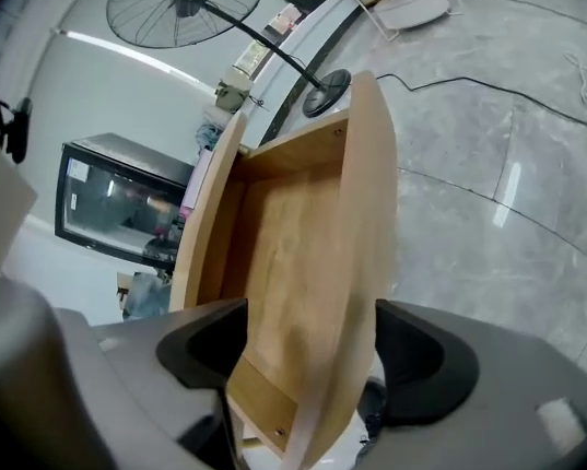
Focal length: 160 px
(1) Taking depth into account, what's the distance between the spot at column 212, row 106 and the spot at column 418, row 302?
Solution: About 61.5 in
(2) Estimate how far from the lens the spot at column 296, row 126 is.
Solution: About 41.5 in
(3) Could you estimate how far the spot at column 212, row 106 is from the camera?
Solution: About 37.9 in
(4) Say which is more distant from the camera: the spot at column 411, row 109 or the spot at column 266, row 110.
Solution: The spot at column 266, row 110
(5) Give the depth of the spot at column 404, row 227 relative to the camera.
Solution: About 15.8 in
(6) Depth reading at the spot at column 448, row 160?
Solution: About 12.5 in
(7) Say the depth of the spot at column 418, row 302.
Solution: About 13.2 in
